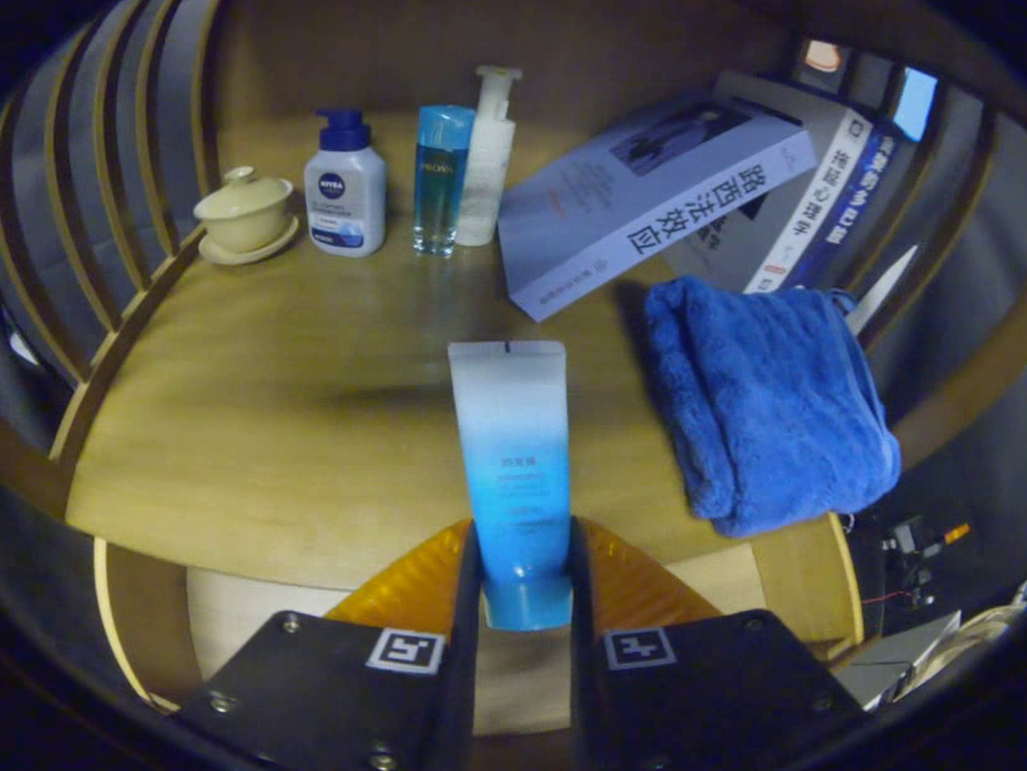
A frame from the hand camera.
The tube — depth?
about 4.7 inches
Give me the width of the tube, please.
about 1.2 inches
